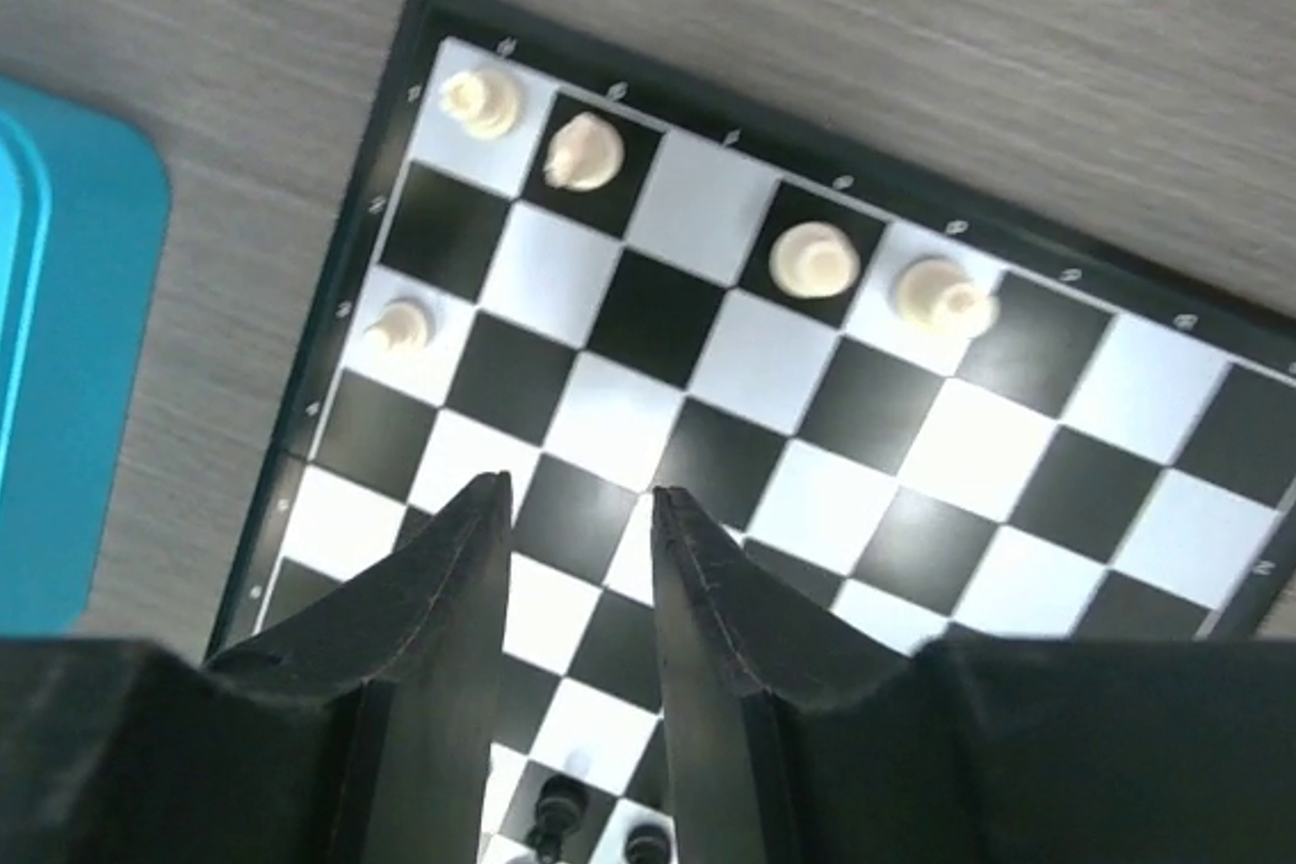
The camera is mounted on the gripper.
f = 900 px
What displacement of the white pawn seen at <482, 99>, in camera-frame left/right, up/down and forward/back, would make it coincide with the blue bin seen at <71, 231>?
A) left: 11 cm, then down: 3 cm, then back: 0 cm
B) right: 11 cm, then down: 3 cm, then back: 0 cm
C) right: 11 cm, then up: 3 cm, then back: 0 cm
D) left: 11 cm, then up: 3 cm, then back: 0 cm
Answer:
A
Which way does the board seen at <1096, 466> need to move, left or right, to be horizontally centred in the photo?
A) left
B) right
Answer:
A
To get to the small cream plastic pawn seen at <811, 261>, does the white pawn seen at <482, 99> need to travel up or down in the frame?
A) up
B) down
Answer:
B
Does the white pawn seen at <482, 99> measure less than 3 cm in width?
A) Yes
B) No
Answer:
A
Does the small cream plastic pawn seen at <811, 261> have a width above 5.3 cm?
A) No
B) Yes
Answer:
A
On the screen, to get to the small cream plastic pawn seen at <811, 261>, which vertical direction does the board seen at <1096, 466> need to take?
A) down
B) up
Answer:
B
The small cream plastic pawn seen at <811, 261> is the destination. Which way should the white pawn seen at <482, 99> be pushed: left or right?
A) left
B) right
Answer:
B
